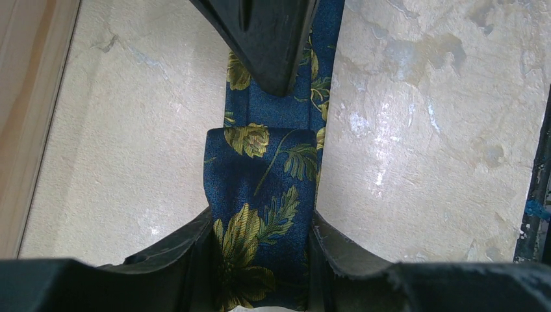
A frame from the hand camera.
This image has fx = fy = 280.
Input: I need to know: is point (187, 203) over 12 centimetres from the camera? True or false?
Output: True.
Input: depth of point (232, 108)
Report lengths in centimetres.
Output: Around 15.2 centimetres.
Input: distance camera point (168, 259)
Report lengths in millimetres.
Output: 72 millimetres.
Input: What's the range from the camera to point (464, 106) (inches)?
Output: Estimated at 6.3 inches.
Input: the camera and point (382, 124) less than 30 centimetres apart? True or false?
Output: True.
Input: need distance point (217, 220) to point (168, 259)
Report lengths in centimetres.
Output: 3.5 centimetres
